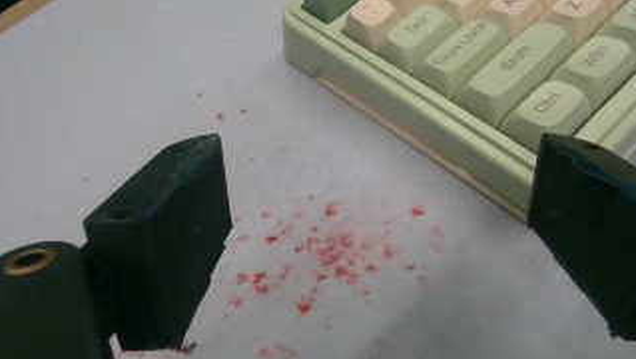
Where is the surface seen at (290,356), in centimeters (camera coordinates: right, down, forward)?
(-0.9, 5.6, 13.6)

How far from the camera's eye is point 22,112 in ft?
0.884

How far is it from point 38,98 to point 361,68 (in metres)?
0.212

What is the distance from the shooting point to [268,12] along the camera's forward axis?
250 millimetres

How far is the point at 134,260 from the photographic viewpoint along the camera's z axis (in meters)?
0.075

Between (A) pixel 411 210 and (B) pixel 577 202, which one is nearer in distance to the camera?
(B) pixel 577 202

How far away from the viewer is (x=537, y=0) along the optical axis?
5.79 inches

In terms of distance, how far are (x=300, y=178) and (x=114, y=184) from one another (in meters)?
0.092

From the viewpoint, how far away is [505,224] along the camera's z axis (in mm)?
137

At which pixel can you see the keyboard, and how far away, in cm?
(521, 48), 13.6 cm

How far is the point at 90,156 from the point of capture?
22.6 cm

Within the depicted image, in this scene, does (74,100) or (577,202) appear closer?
(577,202)

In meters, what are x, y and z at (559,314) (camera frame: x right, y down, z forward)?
(0.069, 0.039, 0.117)

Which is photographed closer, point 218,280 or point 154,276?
point 154,276

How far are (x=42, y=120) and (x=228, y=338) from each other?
188 mm

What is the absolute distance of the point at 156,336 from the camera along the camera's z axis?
0.079m

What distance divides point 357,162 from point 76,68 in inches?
8.07

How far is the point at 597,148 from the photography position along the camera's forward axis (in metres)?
0.087
